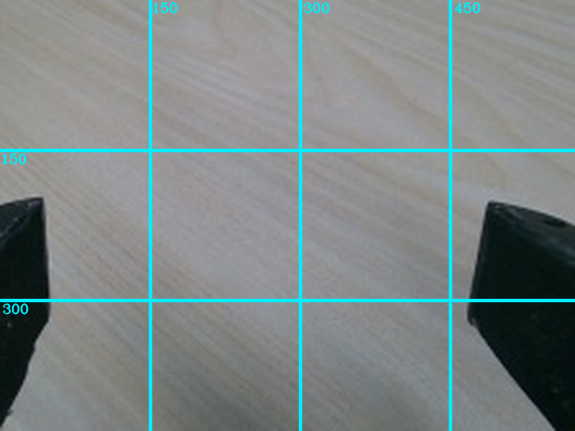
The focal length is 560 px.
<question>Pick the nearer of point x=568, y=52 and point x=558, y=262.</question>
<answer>point x=558, y=262</answer>
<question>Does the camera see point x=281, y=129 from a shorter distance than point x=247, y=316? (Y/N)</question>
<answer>N</answer>
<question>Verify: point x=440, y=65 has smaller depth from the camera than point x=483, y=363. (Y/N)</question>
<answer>N</answer>
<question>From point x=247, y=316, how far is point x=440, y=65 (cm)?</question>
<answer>10.7</answer>
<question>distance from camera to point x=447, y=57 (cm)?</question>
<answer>19.1</answer>
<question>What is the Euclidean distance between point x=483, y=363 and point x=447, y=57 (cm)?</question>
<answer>10.2</answer>
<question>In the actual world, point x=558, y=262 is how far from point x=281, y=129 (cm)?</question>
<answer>10.6</answer>
